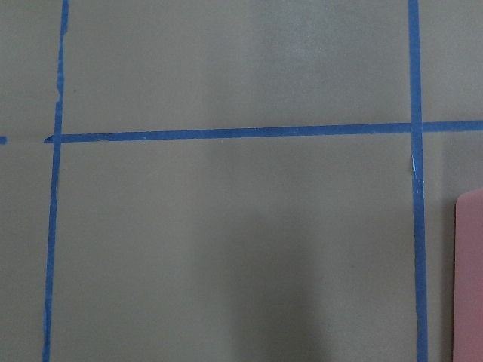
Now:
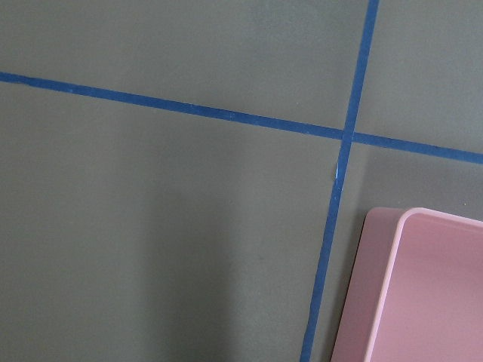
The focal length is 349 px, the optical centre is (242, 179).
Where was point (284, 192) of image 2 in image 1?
[363, 195]
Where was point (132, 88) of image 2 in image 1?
[198, 124]
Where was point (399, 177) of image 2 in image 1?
[482, 158]
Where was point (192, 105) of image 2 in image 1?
[256, 129]
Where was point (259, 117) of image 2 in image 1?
[322, 126]
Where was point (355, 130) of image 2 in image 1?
[423, 120]
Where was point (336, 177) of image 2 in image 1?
[414, 170]
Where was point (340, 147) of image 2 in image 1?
[411, 139]
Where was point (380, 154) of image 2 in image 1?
[455, 138]
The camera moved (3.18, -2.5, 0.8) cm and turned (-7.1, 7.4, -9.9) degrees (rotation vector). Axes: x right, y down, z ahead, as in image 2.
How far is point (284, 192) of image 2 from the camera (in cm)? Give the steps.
Match in image 1: (363, 195)
Lens distortion: small
Without the rotation = (363, 195) rotated by (7.1, -7.4, 9.9) degrees = (314, 168)
Parallax in x = 314 - 284 = 30 px
Pixels from centre = 314 - 242 = 72 px
Depth = (focal length * move right - pixels from centre * move ahead) / parallax = (349 * 3.18 - 72 * 0.8) / 30 = (1109.82 - 57.6) / 30 = 1052.22 / 30 = 35.1 cm
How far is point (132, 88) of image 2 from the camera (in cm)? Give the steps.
Match in image 1: (198, 124)
Lens distortion: small
Without the rotation = (198, 124) rotated by (7.1, -7.4, 9.9) degrees = (164, 66)
Parallax in x = 164 - 132 = 32 px
Pixels from centre = 164 - 242 = -78 px
Depth = (focal length * move right - pixels from centre * move ahead) / parallax = (349 * 3.18 - (-78) * 0.8) / 32 = (1109.82 - (-62.4)) / 32 = 1172.22 / 32 = 36.6 cm
